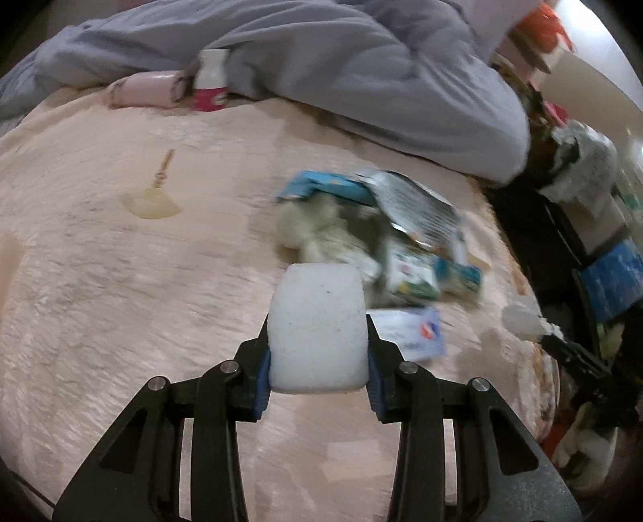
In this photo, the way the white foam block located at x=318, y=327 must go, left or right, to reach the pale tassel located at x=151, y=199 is left.
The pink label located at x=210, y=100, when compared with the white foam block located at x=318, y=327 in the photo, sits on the left.
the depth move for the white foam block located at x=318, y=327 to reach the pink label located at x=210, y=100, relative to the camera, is farther
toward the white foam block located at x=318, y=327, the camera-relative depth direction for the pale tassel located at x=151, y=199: closer
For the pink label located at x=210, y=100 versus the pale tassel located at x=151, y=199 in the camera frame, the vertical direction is up.
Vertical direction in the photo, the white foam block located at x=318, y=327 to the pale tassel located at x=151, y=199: up.
